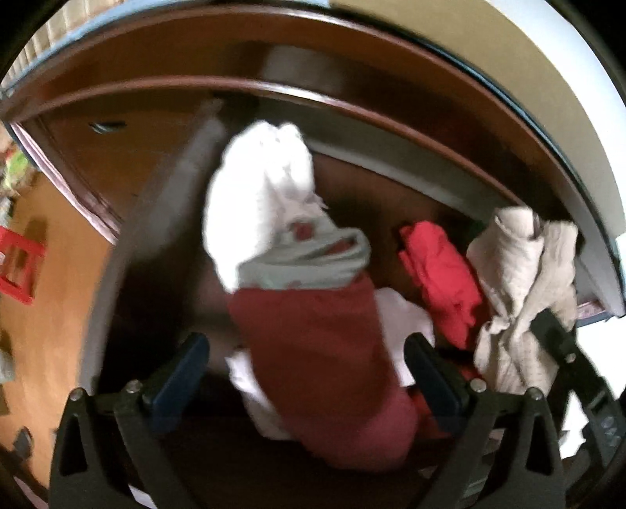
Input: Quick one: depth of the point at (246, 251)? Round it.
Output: Depth: 13 cm.
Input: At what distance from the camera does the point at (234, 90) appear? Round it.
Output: Roughly 11 cm.
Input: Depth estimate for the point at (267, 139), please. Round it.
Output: It's 14 cm away.
